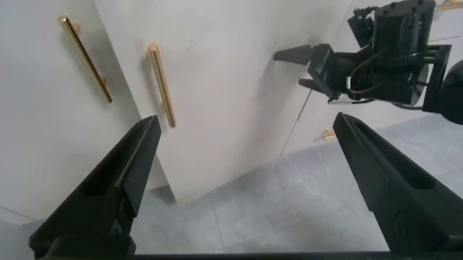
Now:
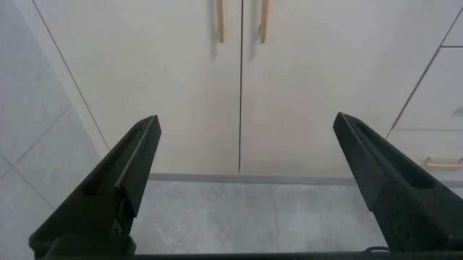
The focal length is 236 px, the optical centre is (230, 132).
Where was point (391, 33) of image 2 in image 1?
[275, 74]
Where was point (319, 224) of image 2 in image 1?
[243, 211]
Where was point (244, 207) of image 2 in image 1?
[175, 216]
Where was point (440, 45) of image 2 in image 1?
hidden
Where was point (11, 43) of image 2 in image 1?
out of view
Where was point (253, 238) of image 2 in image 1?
[188, 244]
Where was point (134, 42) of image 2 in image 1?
out of view
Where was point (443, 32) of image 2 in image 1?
hidden
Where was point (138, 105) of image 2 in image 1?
[13, 182]
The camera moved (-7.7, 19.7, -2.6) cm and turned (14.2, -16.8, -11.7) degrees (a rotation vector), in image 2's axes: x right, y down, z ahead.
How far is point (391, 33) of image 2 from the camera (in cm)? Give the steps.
In image 1: (275, 74)
Lens distortion: small
With the camera's turn undone = (275, 74) rotated by (-14.2, 16.8, 11.7) degrees = (357, 149)
Shift in y = 149 - 33 = 116 px
Pixels from centre = 149 - 132 = 17 px
Depth = (focal length * move down - pixels from centre * move ahead) / shift = (236 * 19.7 - 17 * (-2.6)) / 116 = (4649.2 - (-44.2)) / 116 = 4693.4 / 116 = 40.5 cm
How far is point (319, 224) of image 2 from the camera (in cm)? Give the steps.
In image 1: (243, 211)
Lens distortion: small
With the camera's turn undone = (243, 211) rotated by (-14.2, 16.8, 11.7) degrees = (295, 300)
Shift in y = 300 - 224 = 76 px
Pixels from centre = 300 - 132 = 168 px
Depth = (focal length * move down - pixels from centre * move ahead) / shift = (236 * 19.7 - 168 * (-2.6)) / 76 = (4649.2 - (-436.8)) / 76 = 5086 / 76 = 66.9 cm
